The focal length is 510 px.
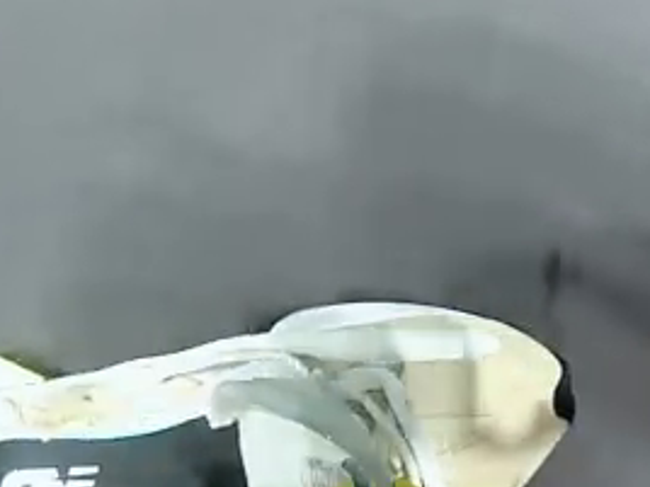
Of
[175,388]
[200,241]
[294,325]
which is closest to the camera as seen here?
[175,388]

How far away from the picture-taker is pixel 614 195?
23.5 centimetres

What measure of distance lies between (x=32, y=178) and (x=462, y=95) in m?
0.226

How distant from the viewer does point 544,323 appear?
227mm

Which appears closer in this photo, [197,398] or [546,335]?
[197,398]

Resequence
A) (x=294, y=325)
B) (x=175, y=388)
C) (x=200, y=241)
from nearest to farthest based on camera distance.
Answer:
(x=175, y=388) → (x=294, y=325) → (x=200, y=241)

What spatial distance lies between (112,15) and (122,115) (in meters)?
0.066

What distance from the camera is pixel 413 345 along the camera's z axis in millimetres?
187

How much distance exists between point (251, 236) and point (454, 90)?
0.401ft

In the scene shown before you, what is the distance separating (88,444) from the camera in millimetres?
190

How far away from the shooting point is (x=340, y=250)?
23.4cm

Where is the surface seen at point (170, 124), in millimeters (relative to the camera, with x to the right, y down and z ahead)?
(-77, -60, 245)

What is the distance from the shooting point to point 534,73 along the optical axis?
24.6 centimetres

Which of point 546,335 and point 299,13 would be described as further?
point 299,13

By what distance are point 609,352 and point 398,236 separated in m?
0.121

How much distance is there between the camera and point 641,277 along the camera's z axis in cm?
22.8

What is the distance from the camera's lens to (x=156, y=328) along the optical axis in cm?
23.1

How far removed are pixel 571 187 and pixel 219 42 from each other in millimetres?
194

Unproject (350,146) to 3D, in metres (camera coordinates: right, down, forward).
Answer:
(0.011, -0.046, 0.241)

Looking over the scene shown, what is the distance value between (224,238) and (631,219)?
20.5 cm

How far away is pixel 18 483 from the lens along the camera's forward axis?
182 mm

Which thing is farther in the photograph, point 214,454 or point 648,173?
point 648,173

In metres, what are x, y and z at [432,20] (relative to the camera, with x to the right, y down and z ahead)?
(0.054, -0.119, 0.251)
